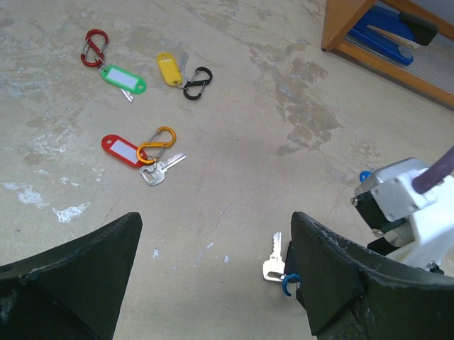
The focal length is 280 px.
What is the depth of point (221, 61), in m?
0.361
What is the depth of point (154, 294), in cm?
25.5
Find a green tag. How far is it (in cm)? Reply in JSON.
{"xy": [114, 74], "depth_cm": 30.5}
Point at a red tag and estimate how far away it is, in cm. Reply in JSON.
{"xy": [114, 144], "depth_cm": 28.2}
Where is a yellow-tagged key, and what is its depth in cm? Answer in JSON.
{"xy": [167, 64], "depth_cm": 32.9}
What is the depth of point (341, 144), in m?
0.381
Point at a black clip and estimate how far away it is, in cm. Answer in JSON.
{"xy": [193, 83], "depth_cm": 33.2}
